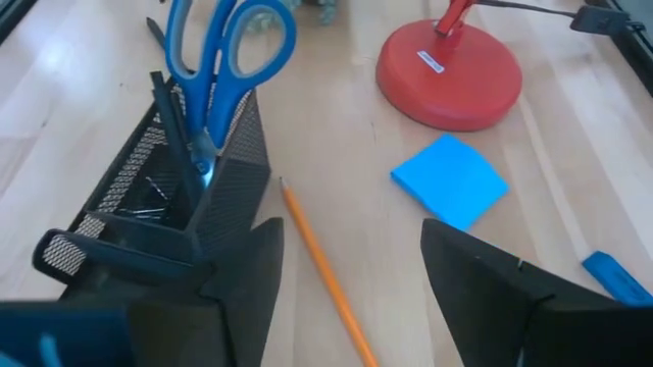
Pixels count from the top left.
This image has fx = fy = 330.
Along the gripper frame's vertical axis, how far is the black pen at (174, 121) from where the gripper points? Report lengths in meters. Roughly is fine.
Up 0.02 m.

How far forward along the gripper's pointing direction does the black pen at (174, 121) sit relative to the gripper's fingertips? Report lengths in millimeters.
98 mm.

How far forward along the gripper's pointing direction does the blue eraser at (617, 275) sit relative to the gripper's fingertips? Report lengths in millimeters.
115 mm.

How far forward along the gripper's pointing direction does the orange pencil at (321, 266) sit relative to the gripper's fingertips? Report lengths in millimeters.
113 mm.

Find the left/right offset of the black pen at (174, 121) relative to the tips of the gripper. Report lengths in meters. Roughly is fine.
Left 0.10 m.

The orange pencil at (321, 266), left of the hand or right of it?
Left.

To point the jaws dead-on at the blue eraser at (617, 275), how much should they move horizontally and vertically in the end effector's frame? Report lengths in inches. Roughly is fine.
Right 8 in, down 4 in.

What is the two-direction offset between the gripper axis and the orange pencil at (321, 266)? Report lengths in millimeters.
Left 13 mm, down 88 mm.

